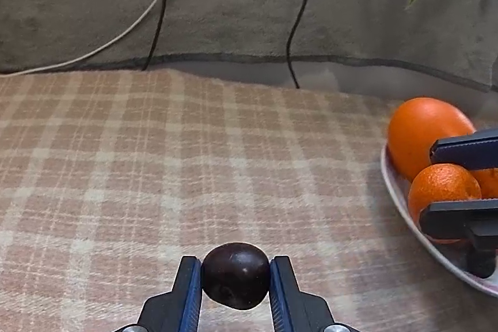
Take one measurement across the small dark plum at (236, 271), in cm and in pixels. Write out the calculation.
Actual size ≈ 2.3 cm
Opposite edges: (236, 242), (236, 309)
Apparent size = 309 - 242 = 67 px
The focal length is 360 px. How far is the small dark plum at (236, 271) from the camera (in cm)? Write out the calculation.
Distance from the camera = focal length × actual size / apparent size = 360 × 2.3 / 67 = 12.4 cm
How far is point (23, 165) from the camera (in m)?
0.214
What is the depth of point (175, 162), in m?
0.245
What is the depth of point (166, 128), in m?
0.270
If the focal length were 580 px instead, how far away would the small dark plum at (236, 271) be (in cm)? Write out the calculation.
Distance from the camera = focal length × actual size / apparent size = 580 × 2.3 / 67 = 19.9 cm
